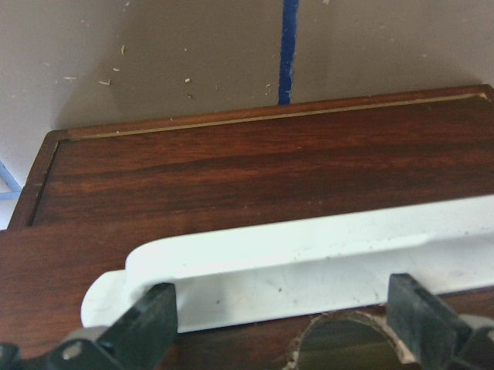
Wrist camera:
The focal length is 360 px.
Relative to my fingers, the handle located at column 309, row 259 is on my right.
